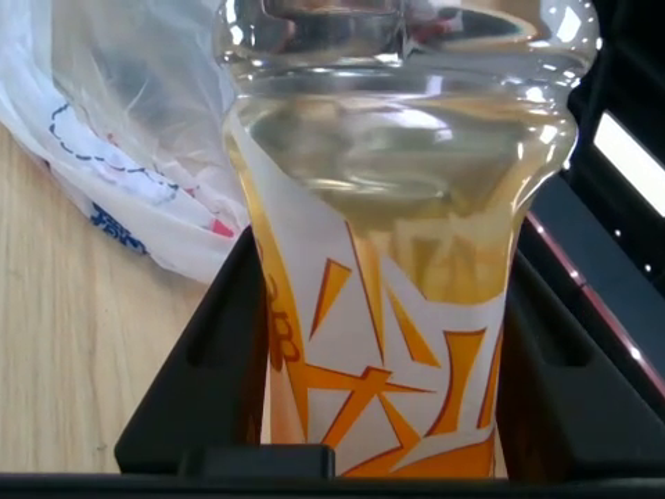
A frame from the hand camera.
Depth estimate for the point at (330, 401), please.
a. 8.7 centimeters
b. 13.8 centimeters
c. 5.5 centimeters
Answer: a.
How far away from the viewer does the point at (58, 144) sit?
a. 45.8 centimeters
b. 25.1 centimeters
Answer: b.
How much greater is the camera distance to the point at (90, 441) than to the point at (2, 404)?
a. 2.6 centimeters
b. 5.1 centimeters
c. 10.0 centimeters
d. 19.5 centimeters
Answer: a.
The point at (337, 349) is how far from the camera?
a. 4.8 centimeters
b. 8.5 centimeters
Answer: b.
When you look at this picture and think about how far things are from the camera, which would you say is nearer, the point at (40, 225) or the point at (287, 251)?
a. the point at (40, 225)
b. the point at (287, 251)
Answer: b.
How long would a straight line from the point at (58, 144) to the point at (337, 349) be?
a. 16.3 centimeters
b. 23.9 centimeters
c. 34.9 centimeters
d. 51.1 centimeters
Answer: b.
